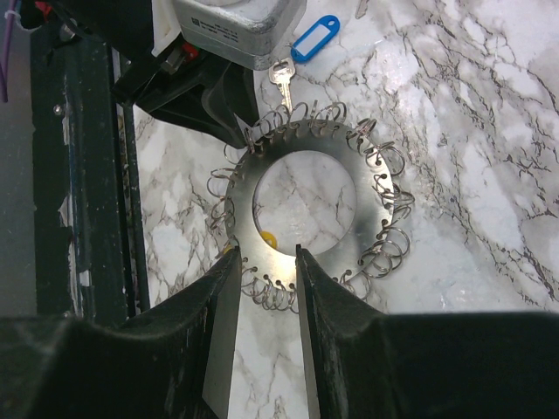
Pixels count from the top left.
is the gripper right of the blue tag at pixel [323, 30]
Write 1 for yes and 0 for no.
0
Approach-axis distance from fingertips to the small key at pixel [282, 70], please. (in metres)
The small key at pixel [282, 70] is 0.207 metres ahead.
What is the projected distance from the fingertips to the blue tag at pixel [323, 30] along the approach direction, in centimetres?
Still 22.3 centimetres.
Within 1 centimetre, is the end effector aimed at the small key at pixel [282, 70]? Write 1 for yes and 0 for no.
0
